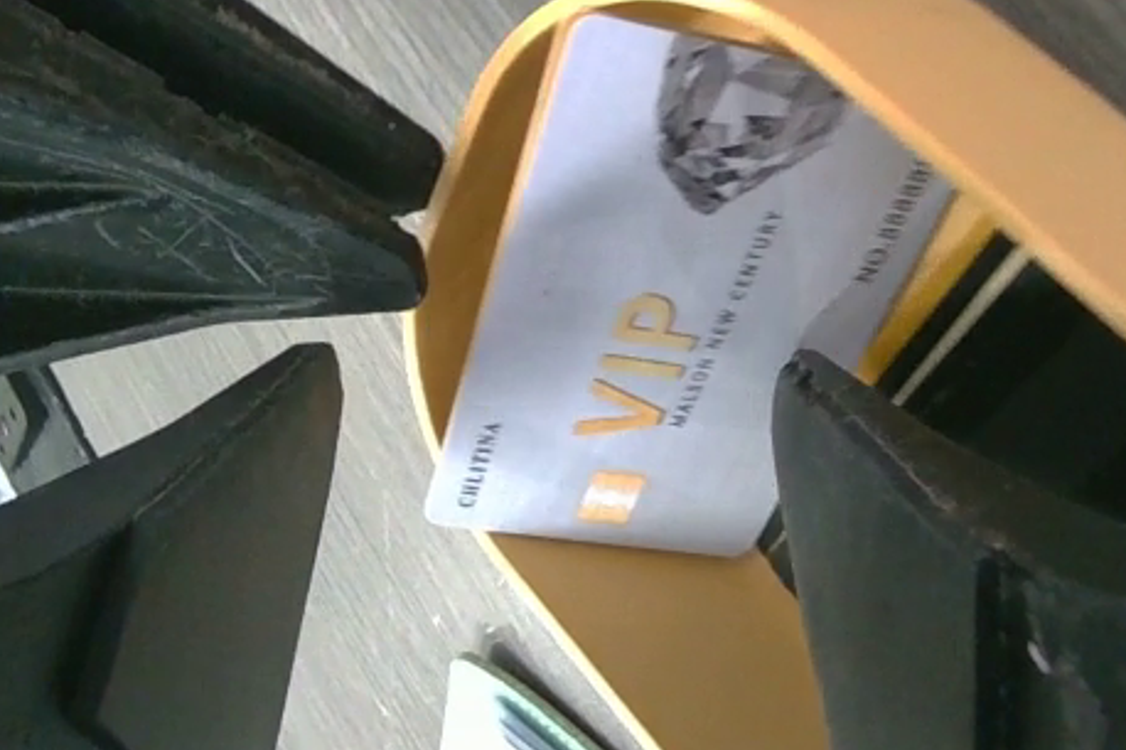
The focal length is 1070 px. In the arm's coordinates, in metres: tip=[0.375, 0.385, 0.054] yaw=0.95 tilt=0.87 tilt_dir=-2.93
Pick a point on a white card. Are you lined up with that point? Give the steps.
White card: pixel (647, 303)
Going straight down, the gripper lands at: (548, 370)
Gap right in the picture ≈ 0.013 m
Gap up in the picture ≈ 0.012 m
Picture right, in the arm's axes = (cos(yaw), sin(yaw)) = (cos(0.95), sin(0.95)) = (0.582, 0.813)
Picture up, in the arm's axes = (-sin(yaw), cos(yaw)) = (-0.813, 0.582)
Move = gap right * picture right + gap up * picture up = 0.013 * (0.582, 0.813) + 0.012 * (-0.813, 0.582) = (-0.002, 0.018) m
Goal = tip + move = (0.375, 0.385) + (-0.002, 0.018) = (0.373, 0.403) m
Distance to move = sqrt((-0.002)^2 + 0.018^2) = 0.018 m
Lined up (within 0.02 m)? 0.018 < 0.02, so yes
